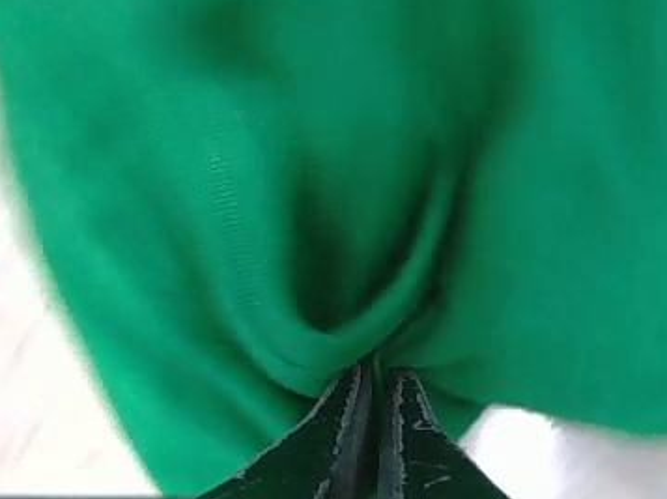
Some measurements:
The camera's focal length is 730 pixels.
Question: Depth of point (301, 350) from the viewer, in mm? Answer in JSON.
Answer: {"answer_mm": 147}

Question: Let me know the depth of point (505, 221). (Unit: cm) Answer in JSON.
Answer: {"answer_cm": 13.9}

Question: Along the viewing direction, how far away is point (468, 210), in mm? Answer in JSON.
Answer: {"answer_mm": 141}

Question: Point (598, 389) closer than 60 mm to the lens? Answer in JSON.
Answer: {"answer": false}

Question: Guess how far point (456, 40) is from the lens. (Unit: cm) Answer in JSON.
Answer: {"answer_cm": 13.4}

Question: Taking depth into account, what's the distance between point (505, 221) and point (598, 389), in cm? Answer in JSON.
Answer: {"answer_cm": 4.2}

